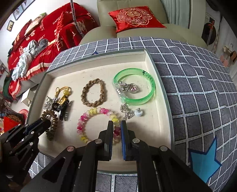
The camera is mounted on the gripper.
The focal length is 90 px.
(1) How far is it from the spot at (68, 74) over to the white disc at (138, 113)? (in inches)
Solution: 8.3
(2) distance from the spot at (129, 162) to the spot at (105, 41)? (in inches)
Solution: 13.8
(3) How far from the camera would you say the spot at (161, 116) is? (in inches)
Solution: 4.7
(4) For the log: distance between the spot at (156, 89) and the spot at (127, 93)? (in inches)
Solution: 2.0
(5) How far does the camera sit from the white disc at (138, 113)? (in inches)
Solution: 5.2
